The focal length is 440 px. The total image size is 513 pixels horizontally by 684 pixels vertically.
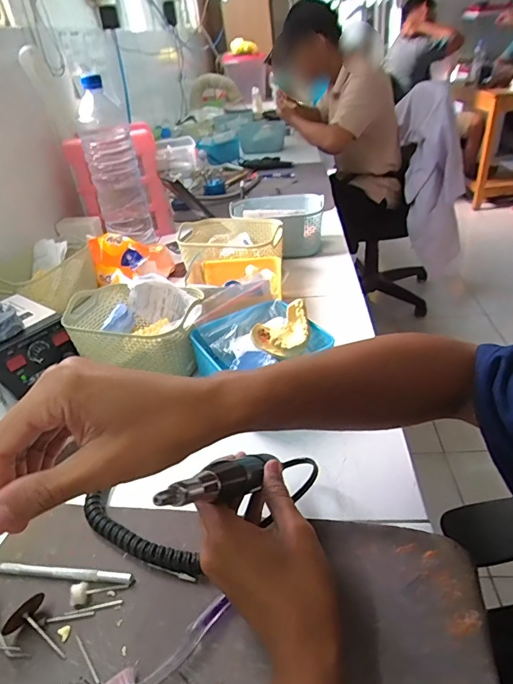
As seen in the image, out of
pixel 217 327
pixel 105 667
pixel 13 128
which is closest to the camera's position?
pixel 105 667

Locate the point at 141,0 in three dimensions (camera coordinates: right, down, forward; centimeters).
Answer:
(-39.3, -115.7, 155.3)

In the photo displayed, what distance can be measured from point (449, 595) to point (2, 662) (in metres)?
0.321

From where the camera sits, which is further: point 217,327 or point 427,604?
point 217,327

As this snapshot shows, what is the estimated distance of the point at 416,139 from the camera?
1.850 metres

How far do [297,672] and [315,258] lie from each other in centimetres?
66.6

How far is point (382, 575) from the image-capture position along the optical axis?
0.324 m

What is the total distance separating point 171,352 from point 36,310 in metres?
0.208

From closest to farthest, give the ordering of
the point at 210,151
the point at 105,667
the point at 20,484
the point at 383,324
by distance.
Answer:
the point at 20,484
the point at 105,667
the point at 210,151
the point at 383,324

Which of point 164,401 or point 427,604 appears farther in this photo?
point 427,604

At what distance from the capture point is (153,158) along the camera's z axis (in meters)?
0.924

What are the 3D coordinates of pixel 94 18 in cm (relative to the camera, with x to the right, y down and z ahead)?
(-42.4, -84.3, 118.9)

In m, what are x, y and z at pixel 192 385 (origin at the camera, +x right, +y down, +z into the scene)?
(-0.036, 0.024, 0.245)

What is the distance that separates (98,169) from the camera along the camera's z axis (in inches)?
29.84

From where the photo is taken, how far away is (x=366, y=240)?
6.205 ft

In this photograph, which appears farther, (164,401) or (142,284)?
(142,284)

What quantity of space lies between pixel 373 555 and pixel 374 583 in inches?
0.83

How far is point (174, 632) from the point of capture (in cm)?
30.4

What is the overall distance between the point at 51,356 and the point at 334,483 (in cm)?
36.7

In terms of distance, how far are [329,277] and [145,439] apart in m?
0.595

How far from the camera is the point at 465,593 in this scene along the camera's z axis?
30.9 centimetres

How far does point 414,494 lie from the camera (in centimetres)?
38.5

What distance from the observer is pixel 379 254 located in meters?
1.985
